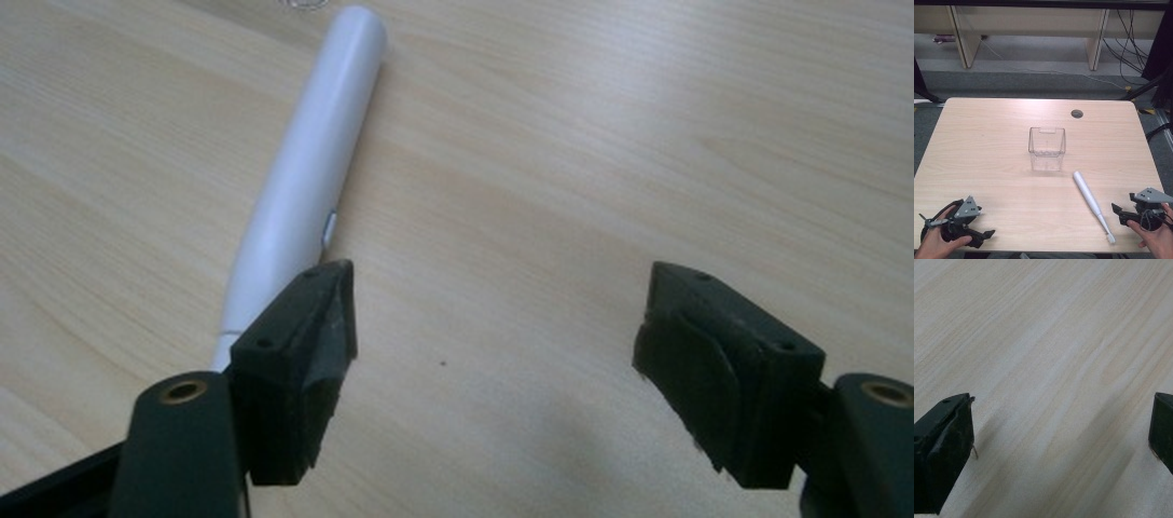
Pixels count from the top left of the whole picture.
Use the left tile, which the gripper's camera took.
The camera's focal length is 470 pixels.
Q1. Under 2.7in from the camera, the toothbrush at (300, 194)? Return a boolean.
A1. false

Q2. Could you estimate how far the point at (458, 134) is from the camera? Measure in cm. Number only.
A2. 19.3

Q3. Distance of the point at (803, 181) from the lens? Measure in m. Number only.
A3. 0.179

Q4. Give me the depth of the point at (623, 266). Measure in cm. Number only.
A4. 15.9

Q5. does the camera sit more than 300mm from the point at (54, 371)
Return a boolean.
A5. false

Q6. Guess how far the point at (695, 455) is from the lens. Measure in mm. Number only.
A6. 127

